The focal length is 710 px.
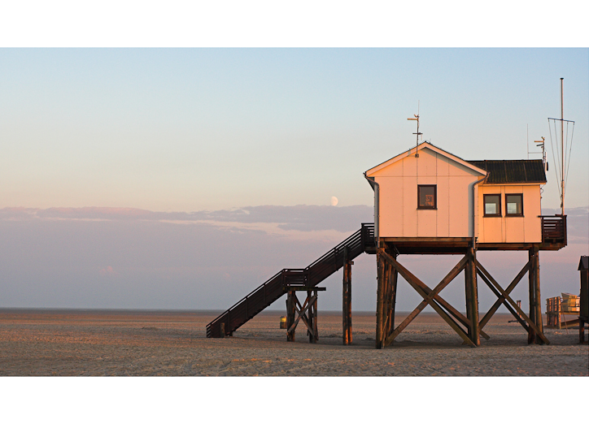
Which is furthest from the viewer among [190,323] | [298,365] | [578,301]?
[190,323]

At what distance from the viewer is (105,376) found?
63.3ft

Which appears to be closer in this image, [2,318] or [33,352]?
[33,352]

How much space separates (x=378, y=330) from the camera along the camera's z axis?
93.2 feet

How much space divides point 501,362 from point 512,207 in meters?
9.21

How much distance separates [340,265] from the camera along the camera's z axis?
3225 cm

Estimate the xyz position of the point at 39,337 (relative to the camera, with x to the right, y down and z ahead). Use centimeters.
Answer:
(-1337, 614, 3694)

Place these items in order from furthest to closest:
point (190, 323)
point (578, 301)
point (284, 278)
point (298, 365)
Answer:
point (190, 323) → point (578, 301) → point (284, 278) → point (298, 365)

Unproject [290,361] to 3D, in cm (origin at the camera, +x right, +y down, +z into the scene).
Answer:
(-12, 441, 2227)

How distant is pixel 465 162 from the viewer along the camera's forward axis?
27259 millimetres

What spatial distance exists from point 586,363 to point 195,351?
44.1ft

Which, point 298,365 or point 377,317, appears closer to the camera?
point 298,365

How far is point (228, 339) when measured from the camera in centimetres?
3458

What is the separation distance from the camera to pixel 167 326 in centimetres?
5986

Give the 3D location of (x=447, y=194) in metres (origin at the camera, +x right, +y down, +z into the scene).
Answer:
(5.82, -0.99, 27.30)

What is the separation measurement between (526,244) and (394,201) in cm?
620

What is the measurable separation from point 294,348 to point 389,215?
6.72 m

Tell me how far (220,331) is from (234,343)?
3667mm

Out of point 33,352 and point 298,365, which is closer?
point 298,365

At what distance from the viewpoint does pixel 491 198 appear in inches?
1141

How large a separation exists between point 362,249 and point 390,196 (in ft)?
13.5

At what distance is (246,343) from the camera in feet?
105

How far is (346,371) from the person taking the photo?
20296mm
